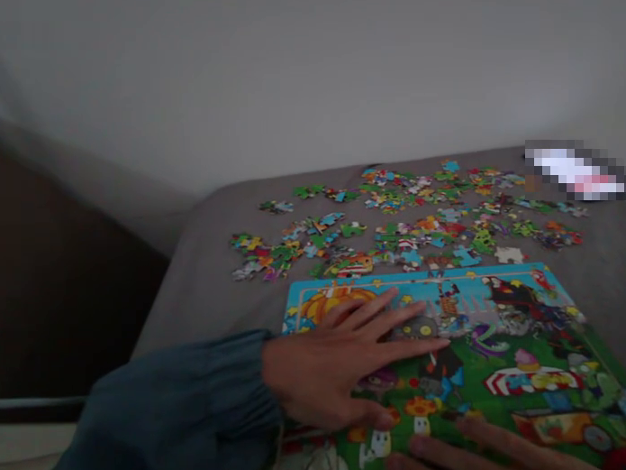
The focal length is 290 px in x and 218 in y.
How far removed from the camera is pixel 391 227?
0.389 meters

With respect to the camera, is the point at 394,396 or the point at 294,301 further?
the point at 294,301

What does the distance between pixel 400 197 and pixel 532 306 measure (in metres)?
0.249

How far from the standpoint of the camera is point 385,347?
0.255 metres

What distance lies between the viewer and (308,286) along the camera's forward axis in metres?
0.357

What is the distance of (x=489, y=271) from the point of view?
31.4 centimetres

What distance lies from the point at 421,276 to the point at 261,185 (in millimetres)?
324

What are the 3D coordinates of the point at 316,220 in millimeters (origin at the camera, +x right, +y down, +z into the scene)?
(7, -29, 421)

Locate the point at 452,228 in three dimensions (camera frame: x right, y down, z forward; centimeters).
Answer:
(18.9, -1.0, 36.6)

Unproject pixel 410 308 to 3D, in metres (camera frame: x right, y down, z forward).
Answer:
(0.100, 0.098, 0.294)

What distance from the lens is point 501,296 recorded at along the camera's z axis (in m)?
0.292

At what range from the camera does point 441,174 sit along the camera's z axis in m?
0.448

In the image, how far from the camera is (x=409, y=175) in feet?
1.501

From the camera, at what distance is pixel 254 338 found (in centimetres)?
23.9

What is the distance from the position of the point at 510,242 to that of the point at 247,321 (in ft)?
1.079

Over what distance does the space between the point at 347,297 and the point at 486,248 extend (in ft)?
0.618

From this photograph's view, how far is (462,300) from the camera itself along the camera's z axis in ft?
0.984

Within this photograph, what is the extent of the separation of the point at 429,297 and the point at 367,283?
72 mm

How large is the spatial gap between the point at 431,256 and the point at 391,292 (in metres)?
0.087

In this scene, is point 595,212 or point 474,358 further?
point 595,212

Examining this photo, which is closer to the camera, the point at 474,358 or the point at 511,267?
the point at 474,358
